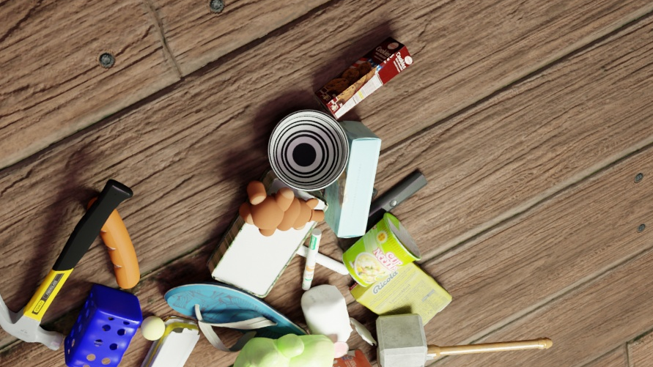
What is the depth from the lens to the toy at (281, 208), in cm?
102.3
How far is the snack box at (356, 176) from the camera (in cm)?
107.4
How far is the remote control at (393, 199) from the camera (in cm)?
115.8
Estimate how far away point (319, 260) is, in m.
1.163
